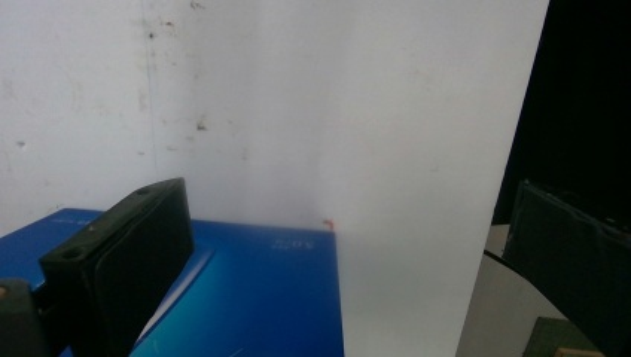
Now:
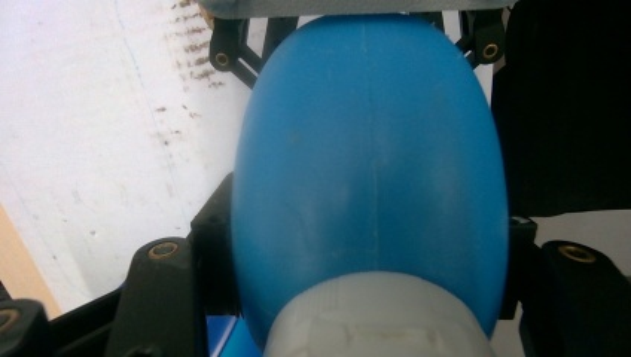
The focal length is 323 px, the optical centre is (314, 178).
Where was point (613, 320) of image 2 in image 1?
on the gripper
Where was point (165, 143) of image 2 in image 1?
[150, 36]
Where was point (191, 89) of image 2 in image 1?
out of view
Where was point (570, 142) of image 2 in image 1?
[577, 142]
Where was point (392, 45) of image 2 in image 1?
out of view
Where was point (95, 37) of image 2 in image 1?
out of view
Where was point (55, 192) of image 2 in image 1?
out of view
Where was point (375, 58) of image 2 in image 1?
out of view
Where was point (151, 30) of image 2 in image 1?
out of view
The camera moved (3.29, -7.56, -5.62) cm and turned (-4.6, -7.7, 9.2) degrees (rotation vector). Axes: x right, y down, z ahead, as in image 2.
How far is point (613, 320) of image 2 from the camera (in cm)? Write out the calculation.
Same point in image 1: it moves with the camera, so can't triangulate
Estimated depth ≈ 5.5 cm
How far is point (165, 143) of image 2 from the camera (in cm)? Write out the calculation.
Same point in image 1: (150, 36)
Lens distortion: small
Without the rotation = (150, 36) rotated by (4.6, 7.7, -9.2) degrees = (175, 38)
Parallax in y = 38 − 143 = -105 px
Pixels from centre = 38 − 178 = -140 px
Depth = (focal length × move down − pixels from centre × move ahead) ÷ parallax = (323 × (-7.56) − (-140) × (-5.62)) ÷ (-105) = (-2441.88 − 786.8) ÷ (-105) = -3228.68 ÷ (-105) = 30.7 cm
